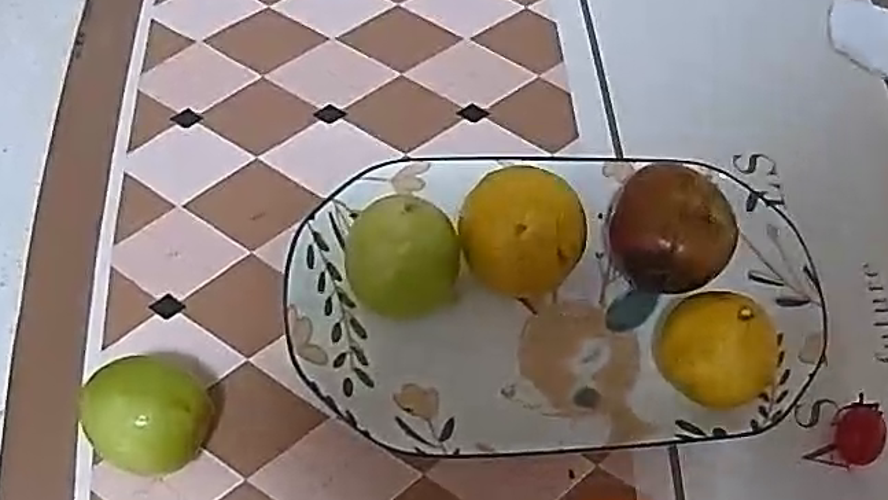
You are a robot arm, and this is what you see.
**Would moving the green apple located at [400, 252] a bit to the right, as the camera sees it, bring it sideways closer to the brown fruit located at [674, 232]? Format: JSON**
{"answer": "yes"}

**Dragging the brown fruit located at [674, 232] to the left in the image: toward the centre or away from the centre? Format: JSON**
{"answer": "toward the centre"}

